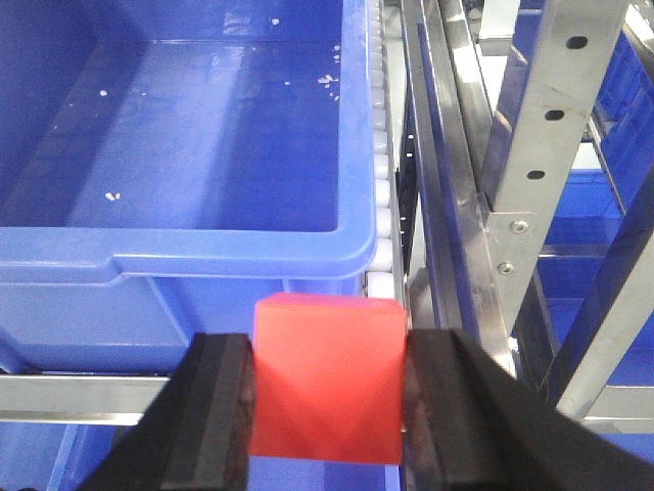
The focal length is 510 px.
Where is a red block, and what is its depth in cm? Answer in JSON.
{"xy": [329, 375], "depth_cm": 11.1}
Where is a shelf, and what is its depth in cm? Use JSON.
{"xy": [480, 219], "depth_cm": 42.3}
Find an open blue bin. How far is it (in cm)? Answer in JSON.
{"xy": [353, 219], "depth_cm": 24.2}
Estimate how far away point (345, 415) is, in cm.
11.2
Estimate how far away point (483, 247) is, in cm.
40.6
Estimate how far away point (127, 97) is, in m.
0.591
